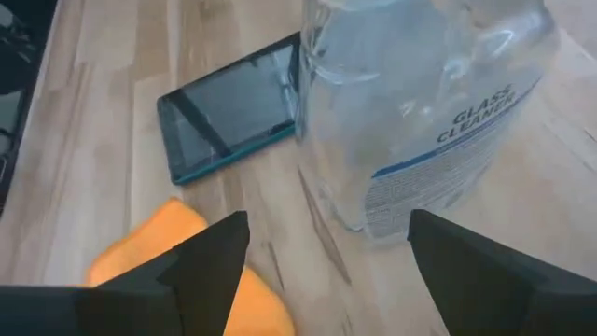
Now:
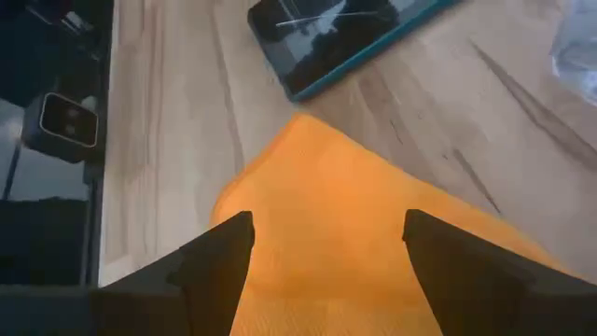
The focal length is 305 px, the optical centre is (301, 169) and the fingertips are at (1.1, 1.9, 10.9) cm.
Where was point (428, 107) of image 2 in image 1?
[262, 209]
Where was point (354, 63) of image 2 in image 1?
[223, 163]
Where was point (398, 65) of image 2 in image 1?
[251, 172]
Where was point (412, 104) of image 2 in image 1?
[253, 204]
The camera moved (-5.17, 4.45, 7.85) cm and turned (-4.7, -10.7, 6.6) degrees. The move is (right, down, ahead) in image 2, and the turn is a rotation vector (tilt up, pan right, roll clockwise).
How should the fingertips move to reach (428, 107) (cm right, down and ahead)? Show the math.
In image 1: (262, 209)
Lens distortion: small
With the camera's turn undone = (262, 209) rotated by (4.7, 10.7, -6.6) degrees = (323, 185)
Disparity in x = 323 - 428 = -105 px
Pixels from centre = 323 - 301 = 22 px
Depth = (focal length · move right - pixels from centre · move ahead) / disparity = (305 · (-5.17) - 22 · 7.85) / (-105) = (-1576.85 - 172.7) / (-105) = -1749.55 / (-105) = 16.7 cm
Right of the camera = (x - centre x) · depth / focal length = (428 - 301) · 16.7 / 305 = 7.0 cm
Down from the camera = (y - centre y) · depth / focal length = (107 - 169) · 16.7 / 305 = -3.4 cm
Offset = (right, down, depth) - fingertips = (7.0, -3.4, 16.7) - (1.1, 1.9, 10.9) = (5.9, -5.3, 5.8) cm
Between the fingers? no
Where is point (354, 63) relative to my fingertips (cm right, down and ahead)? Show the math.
In image 1: (223, 163)
Lens distortion: small
With the camera's turn undone = (223, 163) rotated by (4.7, 10.7, -6.6) degrees = (280, 144)
Disparity in y = 144 - 63 = 81 px
Pixels from centre = 144 - 169 = -25 px
Depth = (focal length · move down - pixels from centre · move ahead) / disparity = (305 · 4.45 - (-25) · 7.85) / 81 = (1357.25 - (-196.25)) / 81 = 1553.5 / 81 = 19.2 cm
Right of the camera = (x - centre x) · depth / focal length = (354 - 301) · 19.2 / 305 = 3.3 cm
Down from the camera = (y - centre y) · depth / focal length = (63 - 169) · 19.2 / 305 = -6.7 cm
Offset = (right, down, depth) - fingertips = (3.3, -6.7, 19.2) - (1.1, 1.9, 10.9) = (2.2, -8.6, 8.3) cm
Between the fingers? no
